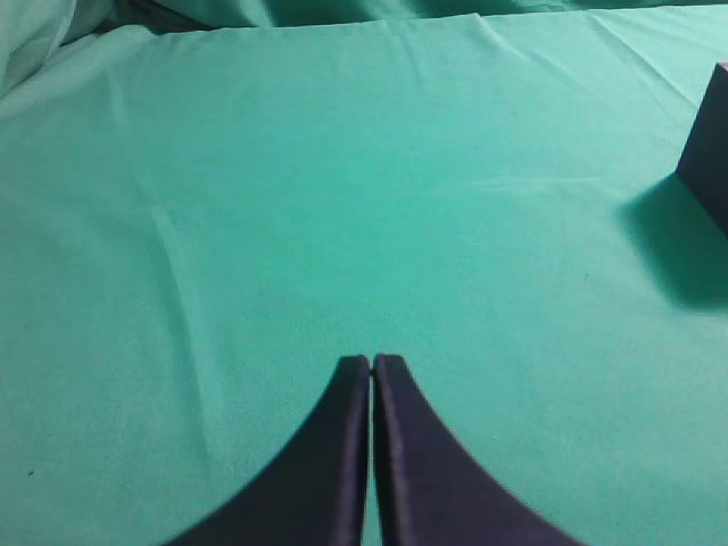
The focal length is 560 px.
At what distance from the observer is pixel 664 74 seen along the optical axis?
0.503m

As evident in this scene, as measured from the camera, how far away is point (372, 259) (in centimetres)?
34.0

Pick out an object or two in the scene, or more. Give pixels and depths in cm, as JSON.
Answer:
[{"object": "cube", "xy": [711, 154], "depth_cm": 35.2}]

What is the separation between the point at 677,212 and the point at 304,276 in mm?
241

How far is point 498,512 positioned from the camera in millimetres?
65

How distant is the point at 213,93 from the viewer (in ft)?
1.661

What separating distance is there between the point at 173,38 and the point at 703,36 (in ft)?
1.763

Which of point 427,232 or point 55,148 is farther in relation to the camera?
point 55,148

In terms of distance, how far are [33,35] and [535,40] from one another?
1.550 feet

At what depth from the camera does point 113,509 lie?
0.238m

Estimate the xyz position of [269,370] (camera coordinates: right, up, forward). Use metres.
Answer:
(-0.048, -0.059, 0.284)

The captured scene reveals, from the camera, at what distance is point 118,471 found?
25.0 centimetres

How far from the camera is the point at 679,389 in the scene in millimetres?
265

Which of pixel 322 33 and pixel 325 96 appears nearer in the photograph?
pixel 325 96

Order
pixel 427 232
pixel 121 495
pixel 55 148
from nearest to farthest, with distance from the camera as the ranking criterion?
pixel 121 495 < pixel 427 232 < pixel 55 148

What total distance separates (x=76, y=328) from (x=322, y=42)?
0.383 meters

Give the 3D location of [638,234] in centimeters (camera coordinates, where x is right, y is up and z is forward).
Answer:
(16.9, 1.2, 34.7)

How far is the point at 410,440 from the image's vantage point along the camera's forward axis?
8.3 centimetres
